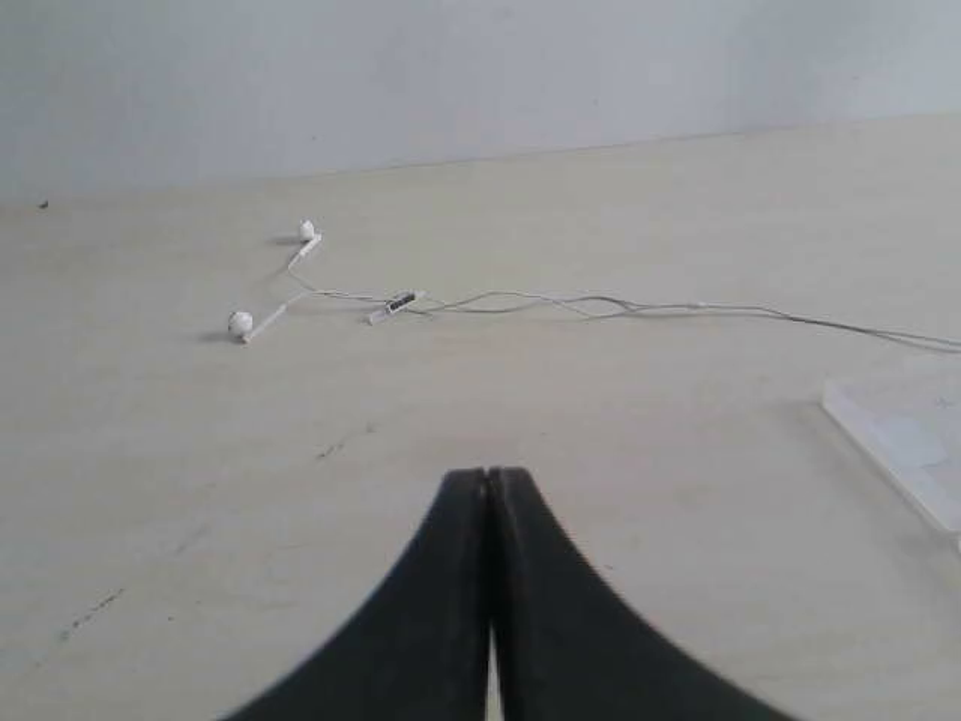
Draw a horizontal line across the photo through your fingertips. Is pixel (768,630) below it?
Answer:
Yes.
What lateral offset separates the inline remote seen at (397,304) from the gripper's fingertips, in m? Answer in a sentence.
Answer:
The off-center distance of the inline remote seen at (397,304) from the gripper centerline is 0.055 metres to the left.
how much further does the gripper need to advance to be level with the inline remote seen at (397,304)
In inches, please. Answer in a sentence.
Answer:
The approach-axis offset between the TCP and the inline remote seen at (397,304) is 14.1 inches.
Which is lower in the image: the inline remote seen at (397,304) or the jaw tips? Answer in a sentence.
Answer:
The jaw tips are lower in the image.
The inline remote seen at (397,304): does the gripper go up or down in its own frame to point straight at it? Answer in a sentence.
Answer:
In the tool frame, the vertical direction toward the inline remote seen at (397,304) is down.
